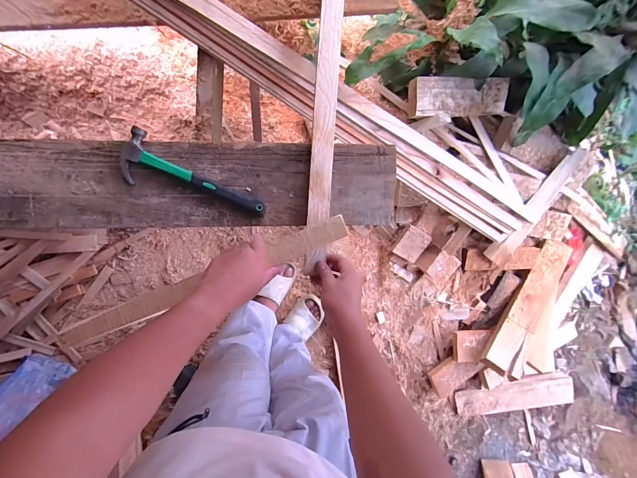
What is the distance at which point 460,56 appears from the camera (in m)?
0.976

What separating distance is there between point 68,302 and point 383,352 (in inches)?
48.54

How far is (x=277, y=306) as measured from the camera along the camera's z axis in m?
1.188

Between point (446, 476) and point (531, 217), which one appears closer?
point (446, 476)

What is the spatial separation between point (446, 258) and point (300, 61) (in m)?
0.898

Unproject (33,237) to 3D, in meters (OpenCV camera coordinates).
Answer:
(-0.951, -0.005, 1.056)

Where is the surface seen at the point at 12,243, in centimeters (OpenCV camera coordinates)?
(-107.0, 1.5, 110.7)

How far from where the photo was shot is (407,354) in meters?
1.314

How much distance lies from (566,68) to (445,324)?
953 mm

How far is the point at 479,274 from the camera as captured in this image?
4.245 ft

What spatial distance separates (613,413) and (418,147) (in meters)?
1.708

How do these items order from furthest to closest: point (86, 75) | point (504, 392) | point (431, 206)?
point (504, 392) > point (431, 206) > point (86, 75)

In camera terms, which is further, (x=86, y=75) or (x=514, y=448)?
(x=514, y=448)

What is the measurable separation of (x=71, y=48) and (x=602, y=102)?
5.267ft

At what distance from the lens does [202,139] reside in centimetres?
58.8

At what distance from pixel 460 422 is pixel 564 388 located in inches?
19.63

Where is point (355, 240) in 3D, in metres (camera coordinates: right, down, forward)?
(0.139, 0.005, 1.206)

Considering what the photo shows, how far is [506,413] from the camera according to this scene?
4.791ft

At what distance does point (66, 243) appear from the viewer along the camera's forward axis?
3.602 ft

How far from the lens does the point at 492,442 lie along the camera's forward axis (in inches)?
56.54

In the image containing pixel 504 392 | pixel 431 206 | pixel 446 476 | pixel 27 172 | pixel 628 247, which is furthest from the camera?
pixel 628 247

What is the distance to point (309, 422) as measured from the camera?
55.1 centimetres

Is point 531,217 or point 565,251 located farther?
point 565,251
